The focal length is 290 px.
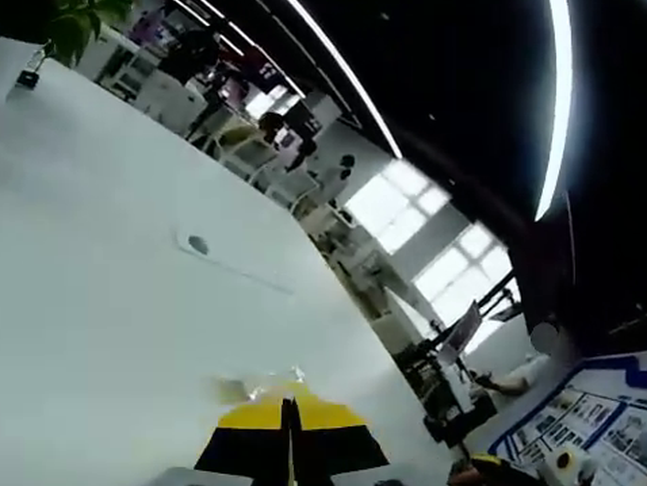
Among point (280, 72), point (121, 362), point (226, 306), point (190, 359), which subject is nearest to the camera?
point (121, 362)

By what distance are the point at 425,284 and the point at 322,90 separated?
504.4 cm

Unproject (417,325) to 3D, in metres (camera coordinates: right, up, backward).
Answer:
(0.817, -0.685, -2.290)

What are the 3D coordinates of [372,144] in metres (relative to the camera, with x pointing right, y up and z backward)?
(1.198, 2.324, -6.439)

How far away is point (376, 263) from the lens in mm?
5336

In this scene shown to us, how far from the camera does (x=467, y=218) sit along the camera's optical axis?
498.3cm

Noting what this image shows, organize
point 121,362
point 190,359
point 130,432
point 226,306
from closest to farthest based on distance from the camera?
point 130,432 < point 121,362 < point 190,359 < point 226,306

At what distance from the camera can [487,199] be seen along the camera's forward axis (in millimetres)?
3948

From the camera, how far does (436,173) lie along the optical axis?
5.535 meters

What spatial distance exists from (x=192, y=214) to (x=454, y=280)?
5.020 meters

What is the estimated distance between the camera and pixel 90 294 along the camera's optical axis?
200 mm

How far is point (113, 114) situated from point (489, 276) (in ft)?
17.473

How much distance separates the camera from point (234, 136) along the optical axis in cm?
243.7

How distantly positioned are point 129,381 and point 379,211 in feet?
19.166

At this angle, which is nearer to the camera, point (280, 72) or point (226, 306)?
point (226, 306)

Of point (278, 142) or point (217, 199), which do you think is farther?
point (278, 142)

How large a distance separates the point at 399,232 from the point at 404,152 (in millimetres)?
1789

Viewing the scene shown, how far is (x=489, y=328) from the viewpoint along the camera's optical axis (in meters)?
4.026

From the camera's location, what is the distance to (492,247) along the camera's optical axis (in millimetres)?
4599

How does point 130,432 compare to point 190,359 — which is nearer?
point 130,432

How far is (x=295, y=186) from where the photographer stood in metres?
3.217

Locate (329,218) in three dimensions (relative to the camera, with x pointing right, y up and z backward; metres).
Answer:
(0.110, 0.429, -5.054)
